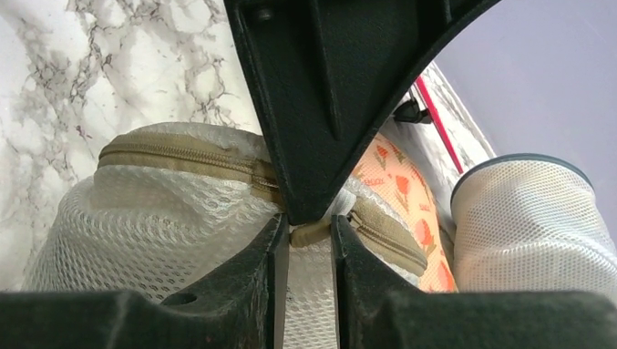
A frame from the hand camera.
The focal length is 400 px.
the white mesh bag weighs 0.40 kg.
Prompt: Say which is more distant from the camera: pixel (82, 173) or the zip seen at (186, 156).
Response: It would be pixel (82, 173).

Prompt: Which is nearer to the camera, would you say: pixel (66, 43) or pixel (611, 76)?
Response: That's pixel (66, 43).

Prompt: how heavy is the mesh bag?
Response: the mesh bag weighs 0.40 kg.

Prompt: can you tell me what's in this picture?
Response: a black gripper is at the zip of a white mesh bag on a marble-look surface, with an orange patterned item and another white mesh item nearby.

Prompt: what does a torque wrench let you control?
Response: how tightly a bolt or nut is turned

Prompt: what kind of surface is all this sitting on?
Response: a white marble-look surface

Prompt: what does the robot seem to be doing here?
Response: working the zip on a mesh bag

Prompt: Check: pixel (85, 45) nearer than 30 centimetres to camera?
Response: No.

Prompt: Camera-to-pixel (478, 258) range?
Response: 37.3 centimetres, roughly.

